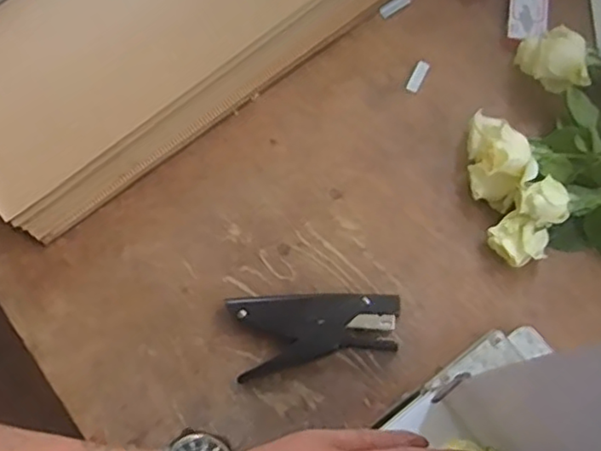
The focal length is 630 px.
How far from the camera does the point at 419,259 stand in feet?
1.920

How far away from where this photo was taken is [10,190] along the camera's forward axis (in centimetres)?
58.2

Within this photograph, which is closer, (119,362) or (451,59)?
(119,362)

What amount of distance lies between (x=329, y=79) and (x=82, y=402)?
388 millimetres

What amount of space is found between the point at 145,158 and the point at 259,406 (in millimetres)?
256

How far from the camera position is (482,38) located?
2.115 feet

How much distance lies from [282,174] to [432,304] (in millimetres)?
188

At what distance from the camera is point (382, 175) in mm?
612

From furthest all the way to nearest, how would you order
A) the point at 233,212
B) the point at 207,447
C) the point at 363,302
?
1. the point at 233,212
2. the point at 363,302
3. the point at 207,447

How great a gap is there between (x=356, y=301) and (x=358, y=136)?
17.0 centimetres

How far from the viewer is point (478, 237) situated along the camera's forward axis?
0.586m

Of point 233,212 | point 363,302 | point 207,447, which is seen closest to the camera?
point 207,447

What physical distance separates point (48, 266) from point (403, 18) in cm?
43.4

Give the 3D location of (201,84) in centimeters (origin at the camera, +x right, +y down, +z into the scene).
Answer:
(-9.5, -13.5, 60.8)

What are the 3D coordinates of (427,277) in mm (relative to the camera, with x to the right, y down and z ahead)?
(116, 48, 579)

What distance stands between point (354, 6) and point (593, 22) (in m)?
0.241

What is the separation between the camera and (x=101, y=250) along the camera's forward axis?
60.9cm

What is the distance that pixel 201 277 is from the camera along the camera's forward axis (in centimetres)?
59.6

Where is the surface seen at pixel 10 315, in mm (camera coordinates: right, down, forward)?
(-270, 84, 590)

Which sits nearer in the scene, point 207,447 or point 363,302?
point 207,447

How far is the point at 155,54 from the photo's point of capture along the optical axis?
60.9cm

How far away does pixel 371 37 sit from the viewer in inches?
25.73
